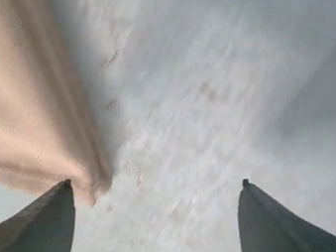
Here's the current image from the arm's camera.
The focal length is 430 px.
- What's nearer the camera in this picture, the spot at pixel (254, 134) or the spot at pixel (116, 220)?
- The spot at pixel (254, 134).
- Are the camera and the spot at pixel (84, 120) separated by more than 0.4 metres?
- No.
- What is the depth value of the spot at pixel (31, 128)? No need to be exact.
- About 0.17 metres.
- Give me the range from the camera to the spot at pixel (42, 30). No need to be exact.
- About 0.15 metres.
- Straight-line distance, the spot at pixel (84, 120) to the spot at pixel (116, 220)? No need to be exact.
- About 0.06 metres.
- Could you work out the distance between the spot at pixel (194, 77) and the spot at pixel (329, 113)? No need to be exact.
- About 0.05 metres.
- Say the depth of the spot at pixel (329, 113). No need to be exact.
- About 0.14 metres.
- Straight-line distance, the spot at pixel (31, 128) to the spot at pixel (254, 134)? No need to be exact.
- About 0.09 metres.
